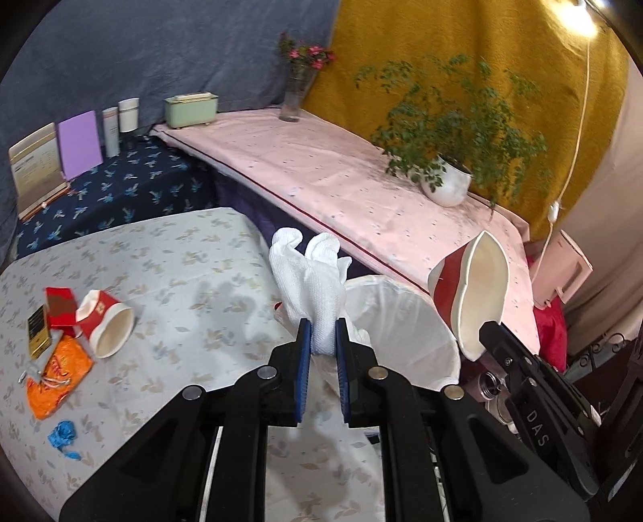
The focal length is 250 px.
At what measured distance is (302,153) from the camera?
2.356 ft

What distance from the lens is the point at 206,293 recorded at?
1.101 feet

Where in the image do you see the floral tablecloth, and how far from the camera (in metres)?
[193, 289], 0.334 metres

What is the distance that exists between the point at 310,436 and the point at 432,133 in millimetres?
788

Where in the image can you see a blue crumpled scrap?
[62, 434]

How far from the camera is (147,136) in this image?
717mm

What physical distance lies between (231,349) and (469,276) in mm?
279

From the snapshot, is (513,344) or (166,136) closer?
(513,344)

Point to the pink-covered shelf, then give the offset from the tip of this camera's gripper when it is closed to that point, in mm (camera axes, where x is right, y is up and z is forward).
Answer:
[341,176], offset (53, 264, 520)

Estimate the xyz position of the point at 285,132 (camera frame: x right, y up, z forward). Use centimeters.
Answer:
(-14.1, 49.1, 85.2)

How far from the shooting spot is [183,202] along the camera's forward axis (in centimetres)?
72.4

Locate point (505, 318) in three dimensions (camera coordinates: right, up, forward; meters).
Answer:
(0.389, -0.124, 0.412)

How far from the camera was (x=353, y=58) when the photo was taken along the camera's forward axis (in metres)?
0.79

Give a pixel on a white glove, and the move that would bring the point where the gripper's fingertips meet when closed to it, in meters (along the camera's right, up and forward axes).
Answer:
(309, 283), offset (-0.007, 0.022, 0.010)

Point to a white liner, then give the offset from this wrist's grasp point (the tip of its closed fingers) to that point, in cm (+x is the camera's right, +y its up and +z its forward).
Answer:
(406,329), offset (16.8, -10.3, 33.5)

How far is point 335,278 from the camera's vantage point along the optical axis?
145 millimetres

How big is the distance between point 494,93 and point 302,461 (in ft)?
2.47

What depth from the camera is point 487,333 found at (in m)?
0.14

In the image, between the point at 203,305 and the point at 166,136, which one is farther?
the point at 166,136

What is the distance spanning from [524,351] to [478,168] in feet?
1.82

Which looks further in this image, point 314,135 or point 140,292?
point 314,135

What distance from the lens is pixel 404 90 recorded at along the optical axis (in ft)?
2.55

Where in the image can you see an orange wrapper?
[56,375]
